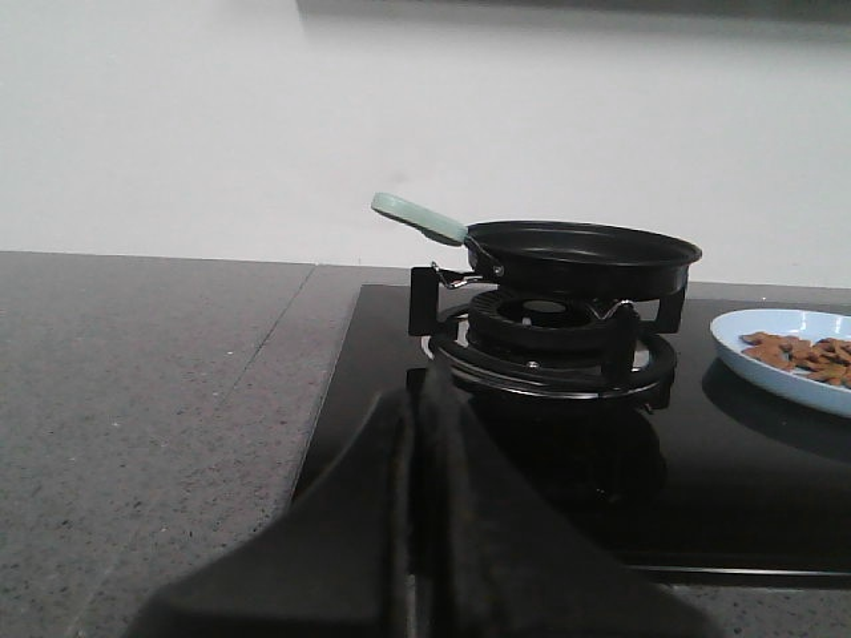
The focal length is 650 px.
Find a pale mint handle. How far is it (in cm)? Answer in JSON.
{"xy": [439, 226], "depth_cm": 39.9}
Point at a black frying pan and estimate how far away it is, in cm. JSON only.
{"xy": [507, 253], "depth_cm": 40.2}
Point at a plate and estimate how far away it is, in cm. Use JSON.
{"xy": [807, 324], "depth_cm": 54.6}
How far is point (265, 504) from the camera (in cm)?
29.3
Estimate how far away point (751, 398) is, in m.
0.42
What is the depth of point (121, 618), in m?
0.23
